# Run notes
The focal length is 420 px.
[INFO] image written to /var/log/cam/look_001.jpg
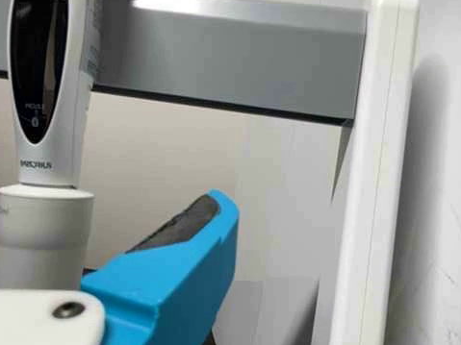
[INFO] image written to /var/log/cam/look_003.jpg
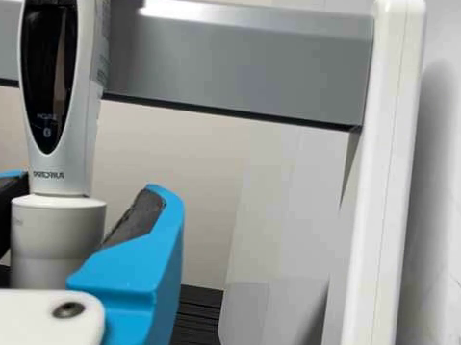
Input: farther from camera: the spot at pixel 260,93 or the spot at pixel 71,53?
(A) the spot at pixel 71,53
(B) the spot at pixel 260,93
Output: B
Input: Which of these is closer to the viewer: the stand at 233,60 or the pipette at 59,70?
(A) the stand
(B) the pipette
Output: B
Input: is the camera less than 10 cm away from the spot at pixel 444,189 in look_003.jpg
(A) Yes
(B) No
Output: B
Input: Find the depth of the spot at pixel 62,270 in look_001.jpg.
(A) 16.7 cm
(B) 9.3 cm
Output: A
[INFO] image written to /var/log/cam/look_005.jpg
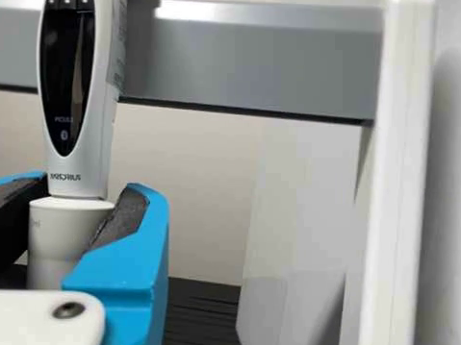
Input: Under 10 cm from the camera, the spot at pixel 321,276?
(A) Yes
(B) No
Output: B
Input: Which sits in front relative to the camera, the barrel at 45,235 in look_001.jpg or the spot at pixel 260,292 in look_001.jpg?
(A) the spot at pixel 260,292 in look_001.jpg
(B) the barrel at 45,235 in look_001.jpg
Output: B
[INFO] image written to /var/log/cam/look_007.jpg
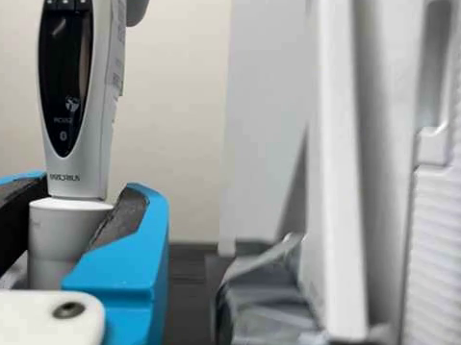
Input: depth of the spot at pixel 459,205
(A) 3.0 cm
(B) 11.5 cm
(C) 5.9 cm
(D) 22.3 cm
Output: D
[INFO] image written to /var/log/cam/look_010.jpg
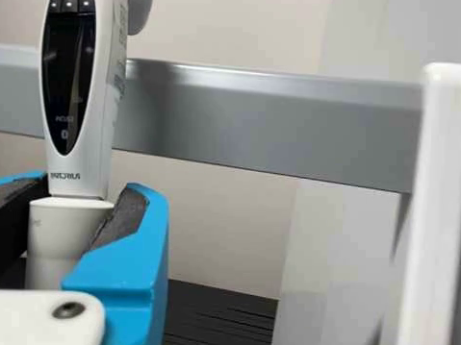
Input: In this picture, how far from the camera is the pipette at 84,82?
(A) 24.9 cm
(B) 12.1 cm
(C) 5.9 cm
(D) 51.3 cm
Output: B
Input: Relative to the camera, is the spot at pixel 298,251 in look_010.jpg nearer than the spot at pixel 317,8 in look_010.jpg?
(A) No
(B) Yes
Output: B
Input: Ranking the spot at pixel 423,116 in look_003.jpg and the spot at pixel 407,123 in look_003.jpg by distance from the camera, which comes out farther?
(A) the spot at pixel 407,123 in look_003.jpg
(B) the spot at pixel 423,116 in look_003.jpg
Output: B
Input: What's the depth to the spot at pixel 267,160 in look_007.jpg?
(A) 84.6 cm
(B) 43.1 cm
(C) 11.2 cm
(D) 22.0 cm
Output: B
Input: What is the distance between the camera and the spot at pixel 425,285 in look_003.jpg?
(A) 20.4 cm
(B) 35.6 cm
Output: A
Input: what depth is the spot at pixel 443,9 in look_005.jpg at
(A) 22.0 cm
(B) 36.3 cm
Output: A
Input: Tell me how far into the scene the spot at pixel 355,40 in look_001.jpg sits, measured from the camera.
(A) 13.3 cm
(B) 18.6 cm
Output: B
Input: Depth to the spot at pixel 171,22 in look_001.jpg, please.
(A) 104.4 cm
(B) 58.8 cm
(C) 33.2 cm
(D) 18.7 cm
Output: D
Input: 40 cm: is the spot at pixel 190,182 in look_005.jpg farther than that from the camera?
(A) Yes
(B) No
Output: A
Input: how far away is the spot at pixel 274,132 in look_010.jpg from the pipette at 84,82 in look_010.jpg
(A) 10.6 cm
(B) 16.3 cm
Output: A
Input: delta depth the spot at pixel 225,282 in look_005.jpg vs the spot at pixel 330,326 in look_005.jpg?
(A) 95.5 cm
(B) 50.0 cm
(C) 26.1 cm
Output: B
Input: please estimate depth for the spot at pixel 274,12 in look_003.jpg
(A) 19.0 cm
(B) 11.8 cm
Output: A
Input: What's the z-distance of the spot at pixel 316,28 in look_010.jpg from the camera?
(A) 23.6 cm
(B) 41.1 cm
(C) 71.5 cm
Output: C
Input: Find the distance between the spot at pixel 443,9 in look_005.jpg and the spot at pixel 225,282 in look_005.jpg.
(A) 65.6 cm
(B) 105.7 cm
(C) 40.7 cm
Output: A
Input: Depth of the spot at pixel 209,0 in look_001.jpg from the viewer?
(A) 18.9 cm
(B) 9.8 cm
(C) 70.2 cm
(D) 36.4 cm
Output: A
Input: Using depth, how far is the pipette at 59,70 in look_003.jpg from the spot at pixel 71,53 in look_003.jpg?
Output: 0.8 cm
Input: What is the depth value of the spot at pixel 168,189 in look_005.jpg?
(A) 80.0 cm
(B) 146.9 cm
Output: A
